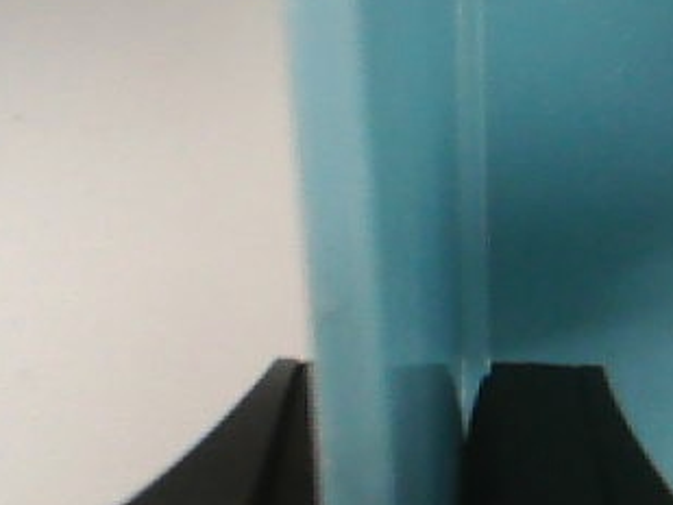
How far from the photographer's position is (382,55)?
0.13 m

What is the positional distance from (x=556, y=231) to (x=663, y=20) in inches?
1.50

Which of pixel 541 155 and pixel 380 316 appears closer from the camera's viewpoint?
pixel 380 316

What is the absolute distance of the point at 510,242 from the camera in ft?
0.58

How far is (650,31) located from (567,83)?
15 millimetres

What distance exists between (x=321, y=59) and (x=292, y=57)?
0.046 feet

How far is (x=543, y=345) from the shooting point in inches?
7.05

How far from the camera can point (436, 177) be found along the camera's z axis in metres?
0.15

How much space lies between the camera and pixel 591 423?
100 millimetres

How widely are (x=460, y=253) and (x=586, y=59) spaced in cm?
3.7

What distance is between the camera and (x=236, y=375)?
21.0cm

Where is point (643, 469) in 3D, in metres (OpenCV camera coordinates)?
(0.027, 0.019, 0.093)

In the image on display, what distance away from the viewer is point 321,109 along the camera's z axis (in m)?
0.19

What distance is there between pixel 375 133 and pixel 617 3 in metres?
0.05

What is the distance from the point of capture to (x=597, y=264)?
0.18 m

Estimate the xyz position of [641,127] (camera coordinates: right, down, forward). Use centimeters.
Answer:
(4.9, -2.0, 17.0)

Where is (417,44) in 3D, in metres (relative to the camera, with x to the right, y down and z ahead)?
(0.011, -0.028, 0.144)

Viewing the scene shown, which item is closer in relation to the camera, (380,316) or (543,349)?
(380,316)

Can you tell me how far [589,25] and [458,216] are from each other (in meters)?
0.04

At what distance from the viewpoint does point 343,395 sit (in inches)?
3.45
